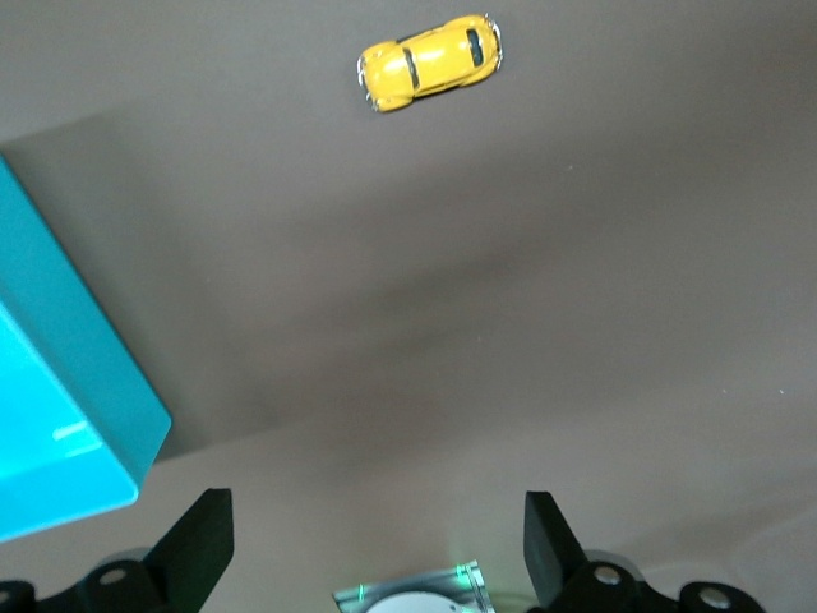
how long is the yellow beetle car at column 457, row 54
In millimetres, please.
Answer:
112 millimetres
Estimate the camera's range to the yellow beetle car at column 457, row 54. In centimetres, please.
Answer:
37.0 centimetres
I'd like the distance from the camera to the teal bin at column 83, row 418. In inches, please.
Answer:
15.8 inches
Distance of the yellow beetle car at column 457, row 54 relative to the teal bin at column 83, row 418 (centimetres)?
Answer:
41.5 centimetres
